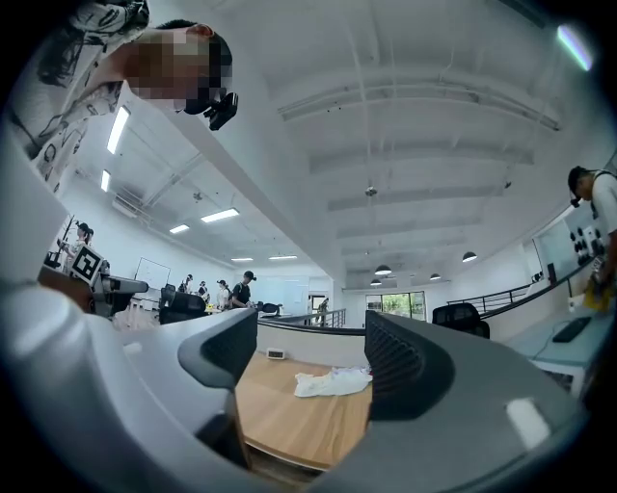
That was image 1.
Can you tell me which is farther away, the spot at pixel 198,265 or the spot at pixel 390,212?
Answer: the spot at pixel 198,265
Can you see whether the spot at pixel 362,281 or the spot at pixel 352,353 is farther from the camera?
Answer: the spot at pixel 362,281
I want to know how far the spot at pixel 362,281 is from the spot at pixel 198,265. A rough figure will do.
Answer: around 7.2 m
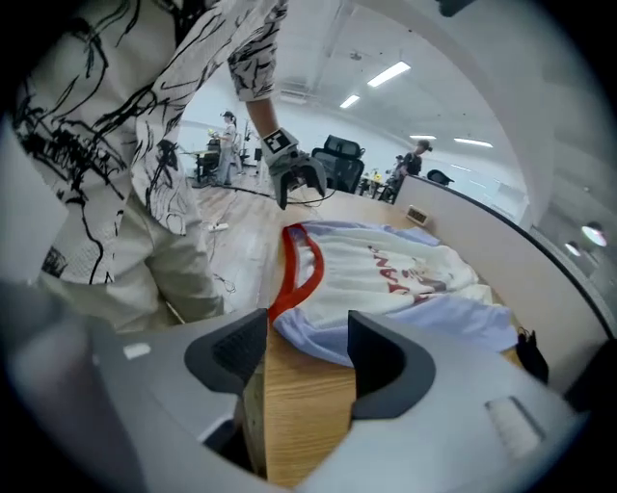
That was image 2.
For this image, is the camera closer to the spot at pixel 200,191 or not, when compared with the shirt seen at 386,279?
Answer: nope
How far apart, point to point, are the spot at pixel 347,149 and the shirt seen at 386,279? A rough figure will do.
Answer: around 1.3 m
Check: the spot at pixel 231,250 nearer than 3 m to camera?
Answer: yep
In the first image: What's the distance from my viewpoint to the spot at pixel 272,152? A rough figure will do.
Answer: around 1.5 m
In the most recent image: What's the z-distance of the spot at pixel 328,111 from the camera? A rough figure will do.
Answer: around 4.5 m
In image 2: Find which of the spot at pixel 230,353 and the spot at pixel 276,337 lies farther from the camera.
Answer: the spot at pixel 276,337
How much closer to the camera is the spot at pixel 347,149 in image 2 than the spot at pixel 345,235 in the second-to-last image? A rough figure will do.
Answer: 3.6 m
